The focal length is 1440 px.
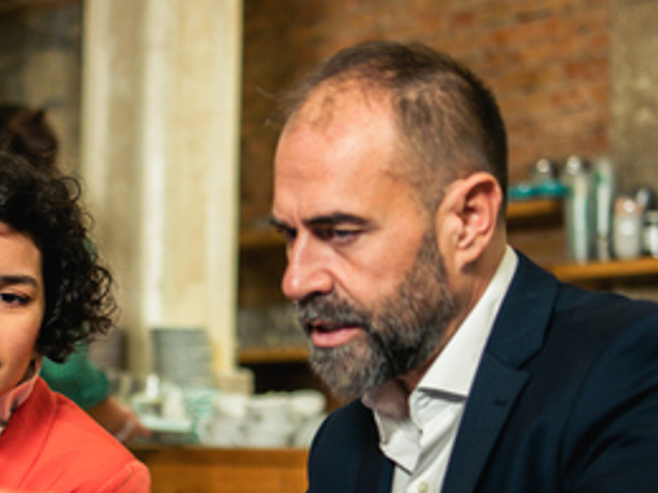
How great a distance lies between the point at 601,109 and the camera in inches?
249

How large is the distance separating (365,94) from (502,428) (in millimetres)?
426

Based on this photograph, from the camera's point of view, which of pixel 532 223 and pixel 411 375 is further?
pixel 532 223

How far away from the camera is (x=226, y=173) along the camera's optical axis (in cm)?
496

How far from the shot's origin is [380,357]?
63.0 inches

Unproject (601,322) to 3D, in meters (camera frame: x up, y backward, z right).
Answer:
(-0.08, -1.48, 0.27)

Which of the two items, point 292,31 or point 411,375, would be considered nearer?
point 411,375

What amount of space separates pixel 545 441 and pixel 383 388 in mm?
275

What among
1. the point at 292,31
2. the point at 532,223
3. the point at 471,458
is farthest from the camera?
the point at 292,31

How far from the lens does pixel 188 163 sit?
488 cm

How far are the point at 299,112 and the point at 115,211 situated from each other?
3256 millimetres

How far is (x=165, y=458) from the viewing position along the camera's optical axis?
12.1ft

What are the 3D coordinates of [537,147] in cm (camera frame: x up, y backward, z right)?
(43, -649, 91)

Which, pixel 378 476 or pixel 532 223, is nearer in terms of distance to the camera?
pixel 378 476

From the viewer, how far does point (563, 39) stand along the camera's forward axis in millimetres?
6467

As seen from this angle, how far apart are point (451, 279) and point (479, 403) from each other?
0.21 m

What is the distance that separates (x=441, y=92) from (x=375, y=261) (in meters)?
0.21

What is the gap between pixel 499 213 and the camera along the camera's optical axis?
1.68 m

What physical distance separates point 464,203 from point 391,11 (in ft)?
18.2

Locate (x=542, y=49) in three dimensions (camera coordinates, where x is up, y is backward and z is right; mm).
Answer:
(863, -6524, 930)

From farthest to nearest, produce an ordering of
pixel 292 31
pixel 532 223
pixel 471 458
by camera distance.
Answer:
pixel 292 31, pixel 532 223, pixel 471 458

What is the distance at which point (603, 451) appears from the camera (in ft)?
4.45

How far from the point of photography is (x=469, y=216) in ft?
5.46
